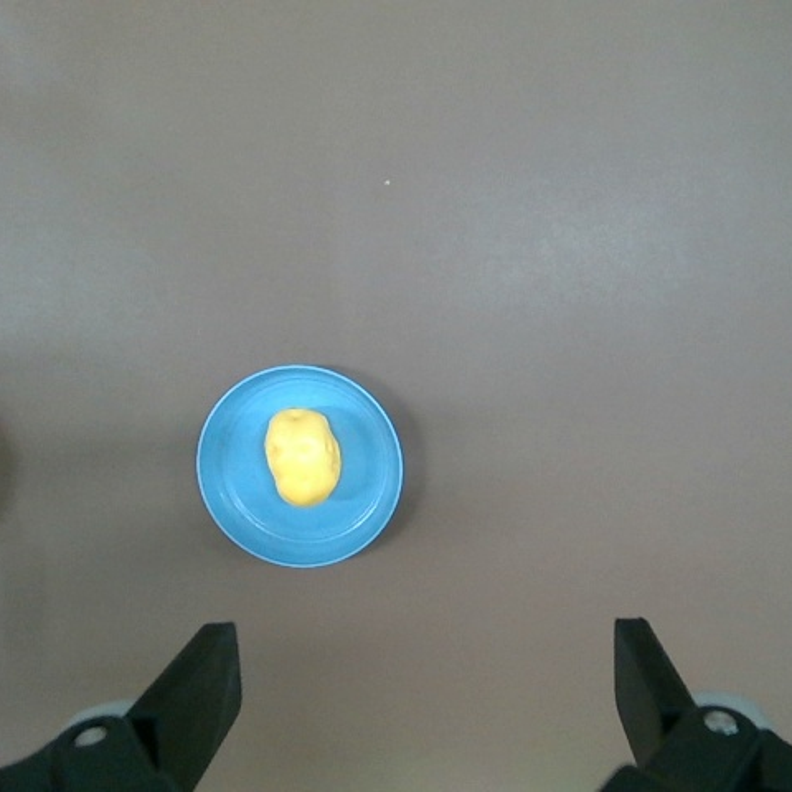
Input: Claim one: the plate near x=358, y=505 is longer than the potato near x=302, y=459. Claim two: the plate near x=358, y=505 is shorter than the potato near x=302, y=459. Which one can be rejected, claim one or claim two?
Output: Claim two
Input: With a close-up lens at one fixed working distance, which of the plate near x=358, y=505 or the potato near x=302, y=459 would take less scanning to image completely?
Output: The potato
